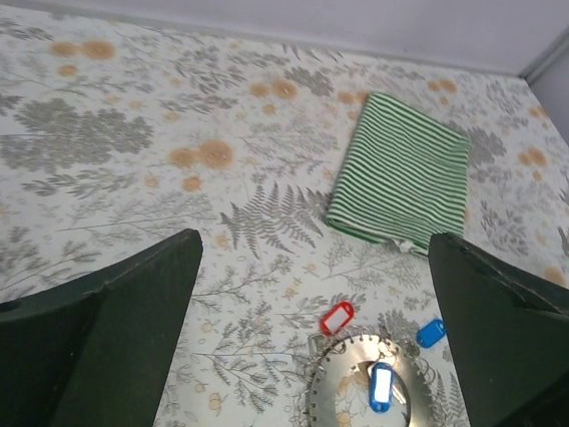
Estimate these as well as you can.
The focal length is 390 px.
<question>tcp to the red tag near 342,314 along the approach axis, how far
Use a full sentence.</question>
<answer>Along the tool axis, the red tag near 342,314 sits beyond the tool tip by 9 centimetres.</answer>
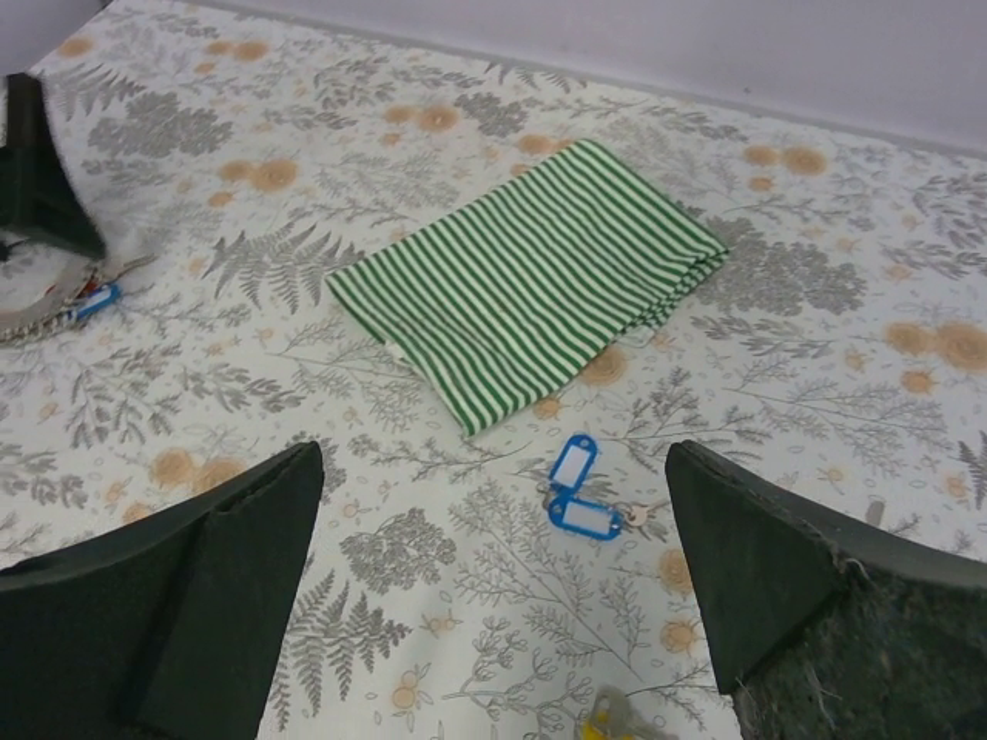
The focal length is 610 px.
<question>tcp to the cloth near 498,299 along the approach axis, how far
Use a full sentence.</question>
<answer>Along the tool axis, the cloth near 498,299 sits beyond the tool tip by 28 centimetres.</answer>
